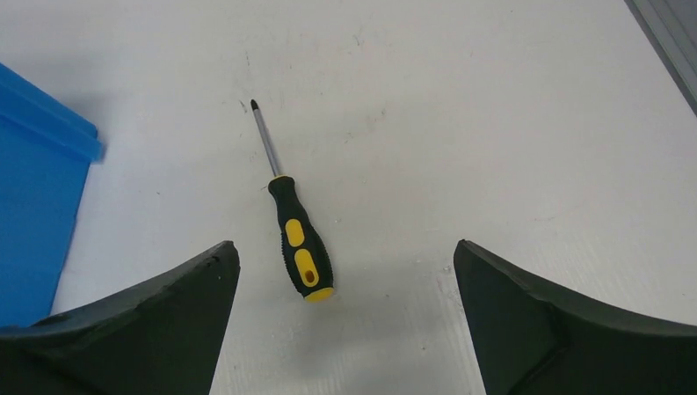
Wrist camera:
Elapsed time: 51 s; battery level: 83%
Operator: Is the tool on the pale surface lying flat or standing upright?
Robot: The tool is lying flat on the surface.
Operator: How far does the camera sit from the surface at (320, 73)? Report lengths in millimeters. Tell me briefly.
Robot: About 291 millimeters from the camera.
Operator: Range to the screwdriver near (302, 249)? Report lengths in millimeters. Tell me briefly.
Robot: That's 223 millimeters.
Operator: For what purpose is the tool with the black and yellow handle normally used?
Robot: Turning screws
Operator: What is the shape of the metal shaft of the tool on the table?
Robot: The metal shaft is thin, straight and rod-like.
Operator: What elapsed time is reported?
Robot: The reported elapsed time is 51 s.
Operator: What distance is the surface at (370, 212) from the camera at? Report lengths in millimeters. Tell me briefly.
Robot: Its depth is about 248 millimeters.
